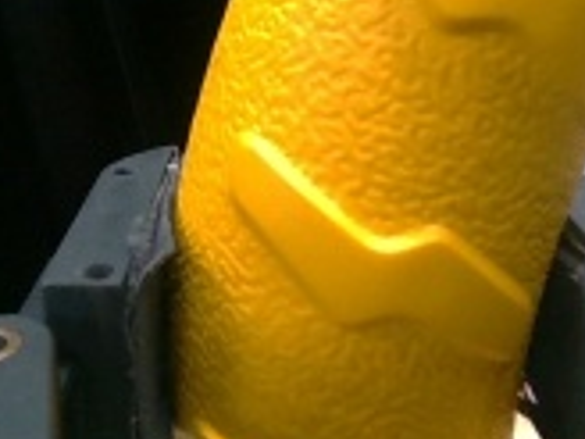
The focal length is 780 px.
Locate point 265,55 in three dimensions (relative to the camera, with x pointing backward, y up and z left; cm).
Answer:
(-6.7, 1.4, 0.2)

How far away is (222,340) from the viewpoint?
7.6 cm

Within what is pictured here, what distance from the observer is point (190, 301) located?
7.9cm

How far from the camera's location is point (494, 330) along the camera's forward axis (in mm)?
71

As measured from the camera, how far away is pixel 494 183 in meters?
0.07

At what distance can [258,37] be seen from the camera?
0.223 ft

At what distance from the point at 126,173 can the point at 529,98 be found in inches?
1.96

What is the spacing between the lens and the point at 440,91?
62 millimetres

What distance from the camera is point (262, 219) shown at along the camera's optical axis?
0.228 ft

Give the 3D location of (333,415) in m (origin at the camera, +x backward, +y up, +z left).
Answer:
(-0.073, -0.018, -0.004)

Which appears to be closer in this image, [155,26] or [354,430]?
[354,430]

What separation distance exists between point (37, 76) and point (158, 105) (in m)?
0.25

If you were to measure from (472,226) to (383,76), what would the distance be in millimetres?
15

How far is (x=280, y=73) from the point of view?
66mm

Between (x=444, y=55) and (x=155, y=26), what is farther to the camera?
(x=155, y=26)

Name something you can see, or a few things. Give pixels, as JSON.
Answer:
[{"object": "ring", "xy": [411, 151]}]

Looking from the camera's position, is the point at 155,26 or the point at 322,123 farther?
the point at 155,26

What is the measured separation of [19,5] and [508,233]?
5.014 ft
